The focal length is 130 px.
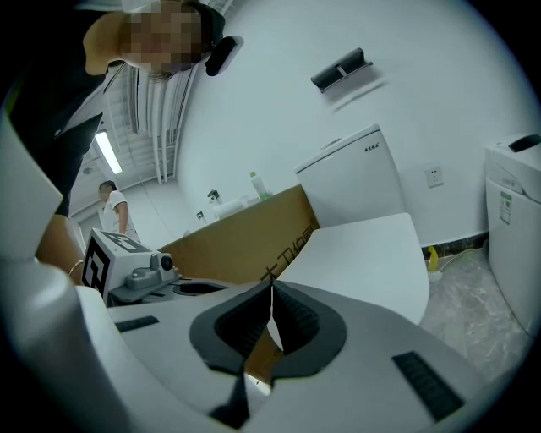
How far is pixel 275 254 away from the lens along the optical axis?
411 millimetres

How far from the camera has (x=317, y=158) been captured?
43.7cm

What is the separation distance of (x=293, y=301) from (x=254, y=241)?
1.008 feet

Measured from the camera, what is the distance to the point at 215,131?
115.8 cm

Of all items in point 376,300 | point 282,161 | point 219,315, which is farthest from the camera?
point 282,161

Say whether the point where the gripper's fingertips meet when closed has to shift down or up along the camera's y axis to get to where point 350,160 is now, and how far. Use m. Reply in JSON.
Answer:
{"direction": "up", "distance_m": 0.239}

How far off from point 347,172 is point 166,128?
2807 mm

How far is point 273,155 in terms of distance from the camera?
33.31 inches

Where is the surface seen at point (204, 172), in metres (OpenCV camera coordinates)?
(-0.985, -0.652, 1.689)

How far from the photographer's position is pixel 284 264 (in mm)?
426

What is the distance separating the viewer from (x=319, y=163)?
442 millimetres

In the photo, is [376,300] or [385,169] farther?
[385,169]

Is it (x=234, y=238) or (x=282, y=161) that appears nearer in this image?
(x=234, y=238)

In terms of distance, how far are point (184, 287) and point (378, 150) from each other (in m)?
0.536

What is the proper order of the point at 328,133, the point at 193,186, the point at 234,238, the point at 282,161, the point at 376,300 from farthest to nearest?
the point at 193,186
the point at 282,161
the point at 328,133
the point at 234,238
the point at 376,300

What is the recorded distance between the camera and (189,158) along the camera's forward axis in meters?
1.898

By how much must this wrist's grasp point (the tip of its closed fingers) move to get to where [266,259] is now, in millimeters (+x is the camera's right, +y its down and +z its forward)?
(-11, 79, 279)

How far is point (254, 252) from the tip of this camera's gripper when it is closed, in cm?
26.4

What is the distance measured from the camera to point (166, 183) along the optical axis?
2.978 metres

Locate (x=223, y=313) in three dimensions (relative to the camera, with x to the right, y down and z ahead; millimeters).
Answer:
(-25, 49, 53)

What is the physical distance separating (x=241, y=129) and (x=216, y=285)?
1155 millimetres

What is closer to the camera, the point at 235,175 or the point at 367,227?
the point at 367,227

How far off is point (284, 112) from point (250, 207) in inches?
27.05

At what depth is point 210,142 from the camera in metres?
1.314

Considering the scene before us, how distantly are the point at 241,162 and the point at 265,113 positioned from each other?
479mm

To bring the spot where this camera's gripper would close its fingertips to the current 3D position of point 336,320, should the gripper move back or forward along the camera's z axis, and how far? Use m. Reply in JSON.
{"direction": "back", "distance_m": 0.060}

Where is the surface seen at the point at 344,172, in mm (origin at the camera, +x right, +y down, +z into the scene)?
(248, -151, 394)
